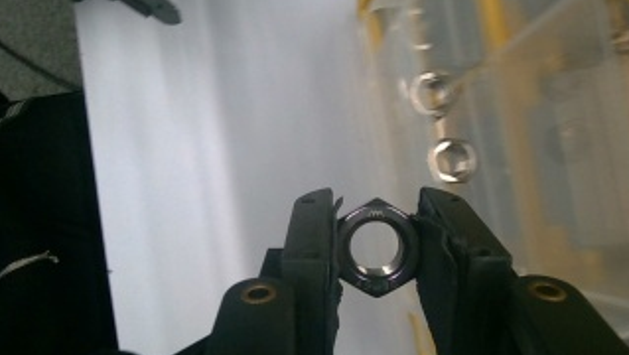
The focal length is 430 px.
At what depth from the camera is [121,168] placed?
0.400 meters

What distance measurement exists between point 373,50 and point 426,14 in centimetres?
12.8

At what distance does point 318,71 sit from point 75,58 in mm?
870

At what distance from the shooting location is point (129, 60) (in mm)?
412

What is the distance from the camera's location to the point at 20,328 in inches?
14.30

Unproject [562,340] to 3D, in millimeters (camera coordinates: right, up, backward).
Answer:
(35, -23, -57)

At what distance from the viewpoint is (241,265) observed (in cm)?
40.1

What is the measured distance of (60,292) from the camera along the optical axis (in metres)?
0.424

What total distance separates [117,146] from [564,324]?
407mm

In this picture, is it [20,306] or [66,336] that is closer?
[20,306]

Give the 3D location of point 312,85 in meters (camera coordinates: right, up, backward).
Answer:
(-0.001, 0.090, -0.428)

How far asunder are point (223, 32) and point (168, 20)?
117 mm

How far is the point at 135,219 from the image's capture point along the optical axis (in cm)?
39.5

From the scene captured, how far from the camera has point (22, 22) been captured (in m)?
1.055

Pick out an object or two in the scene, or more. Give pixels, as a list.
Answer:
- hex nut (375, 247)

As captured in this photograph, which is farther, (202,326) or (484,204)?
(202,326)

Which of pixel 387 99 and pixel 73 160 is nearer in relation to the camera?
pixel 387 99

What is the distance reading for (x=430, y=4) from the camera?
0.288 metres
